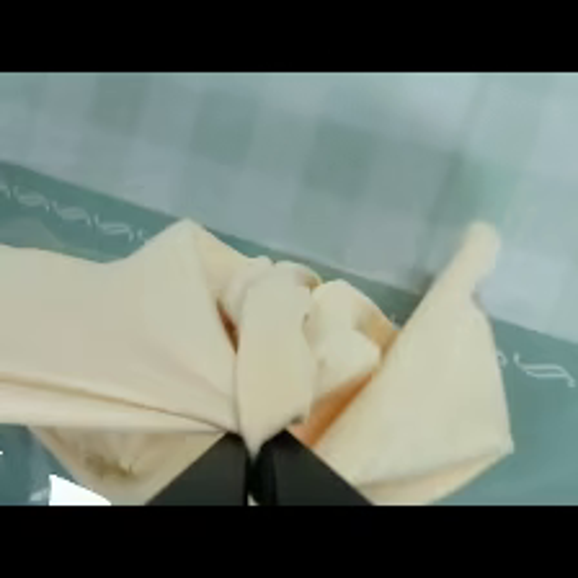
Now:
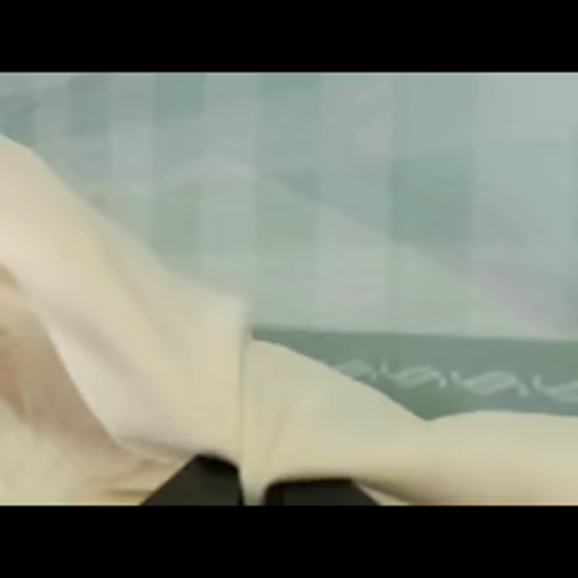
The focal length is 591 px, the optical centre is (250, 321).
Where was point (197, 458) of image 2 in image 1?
on the gripper
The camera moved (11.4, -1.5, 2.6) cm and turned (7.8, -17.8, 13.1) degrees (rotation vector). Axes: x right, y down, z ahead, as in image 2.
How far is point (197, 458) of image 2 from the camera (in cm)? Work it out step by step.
Same point in image 1: it moves with the camera, so can't triangulate
Estimated depth ≈ 15.9 cm
